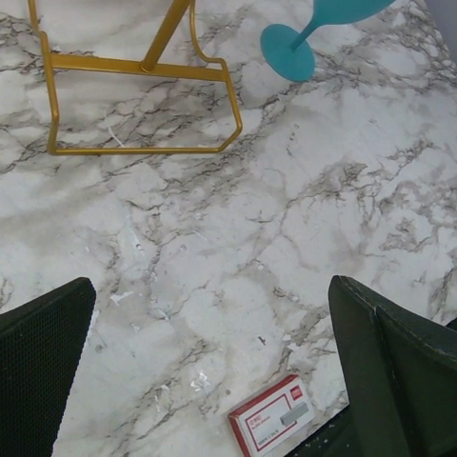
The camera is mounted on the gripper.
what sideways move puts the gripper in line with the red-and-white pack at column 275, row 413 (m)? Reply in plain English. Laterally, the red-and-white pack at column 275, row 413 lies away from the gripper tips by 0.044 m to the right.
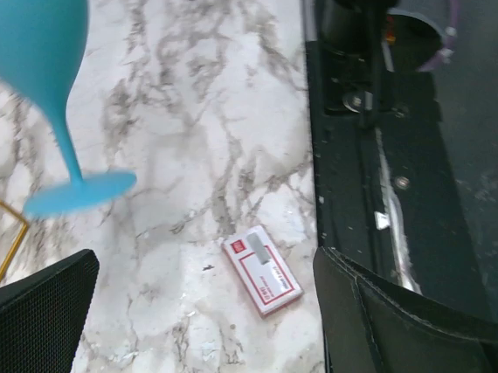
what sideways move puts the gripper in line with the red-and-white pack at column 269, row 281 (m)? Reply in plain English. Laterally, the red-and-white pack at column 269, row 281 lies away from the gripper tips by 0.045 m to the right.
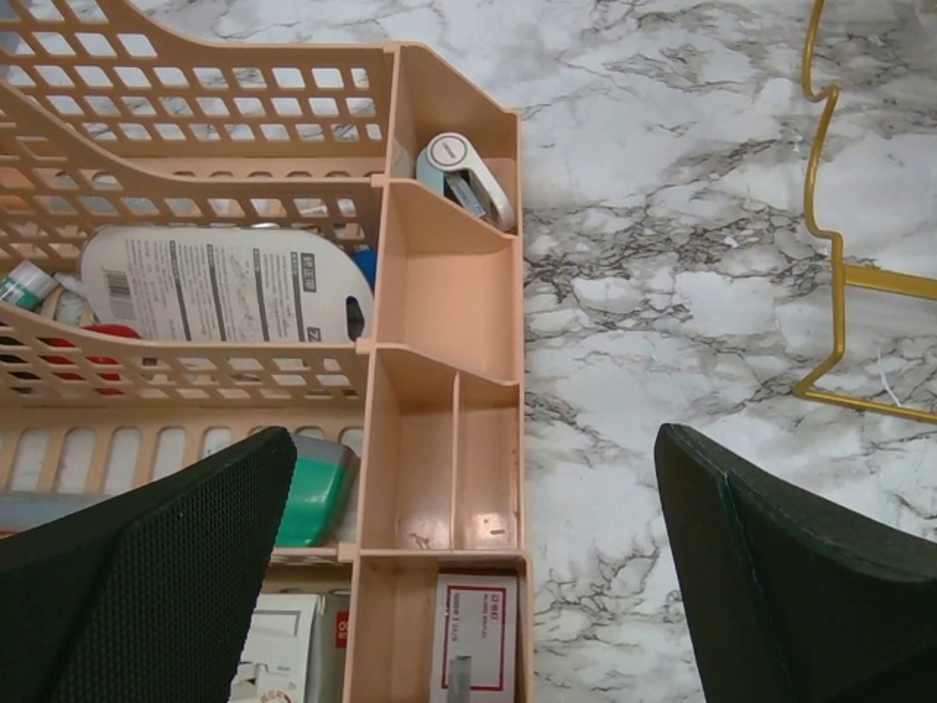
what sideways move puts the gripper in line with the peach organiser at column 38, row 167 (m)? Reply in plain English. Laterally, the peach organiser at column 38, row 167 lies away from the gripper tips by 0.195 m to the left.
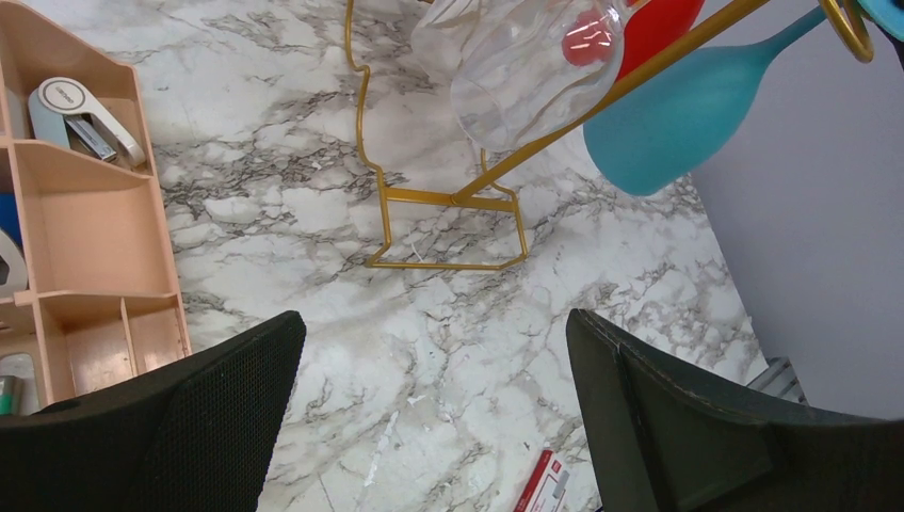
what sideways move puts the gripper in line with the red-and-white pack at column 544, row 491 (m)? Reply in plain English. Laterally, the red-and-white pack at column 544, row 491 lies away from the gripper tips by 0.089 m to the right.
